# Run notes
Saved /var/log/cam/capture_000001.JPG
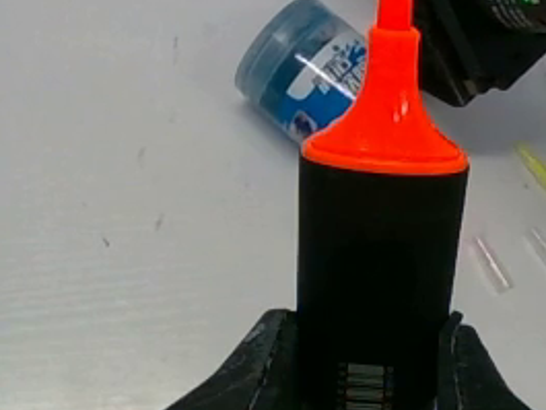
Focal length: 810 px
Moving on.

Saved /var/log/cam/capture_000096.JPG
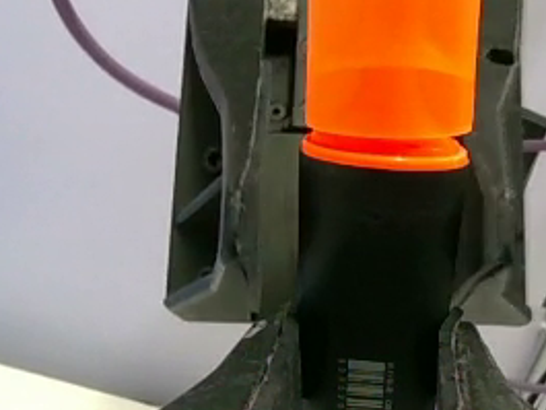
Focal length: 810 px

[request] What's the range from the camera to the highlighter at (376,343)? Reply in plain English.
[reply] 4.9 in.
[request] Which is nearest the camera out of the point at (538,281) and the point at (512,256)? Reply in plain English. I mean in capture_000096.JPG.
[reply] That's the point at (512,256).
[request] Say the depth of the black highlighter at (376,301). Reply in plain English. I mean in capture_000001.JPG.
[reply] The depth is 5.2 in.
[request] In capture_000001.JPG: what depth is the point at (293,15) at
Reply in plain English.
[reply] Depth: 16.1 in.
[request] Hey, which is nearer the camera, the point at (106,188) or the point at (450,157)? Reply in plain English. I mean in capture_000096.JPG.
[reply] Going with the point at (450,157).
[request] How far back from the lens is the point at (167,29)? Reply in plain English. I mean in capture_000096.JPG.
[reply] About 29.1 in from the camera.
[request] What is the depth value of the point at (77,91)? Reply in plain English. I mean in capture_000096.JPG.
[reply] 30.0 in.
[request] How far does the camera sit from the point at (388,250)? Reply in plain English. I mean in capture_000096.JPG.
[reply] Roughly 4.9 in from the viewpoint.
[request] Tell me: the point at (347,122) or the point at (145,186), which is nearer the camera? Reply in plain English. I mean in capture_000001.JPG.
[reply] It's the point at (347,122).
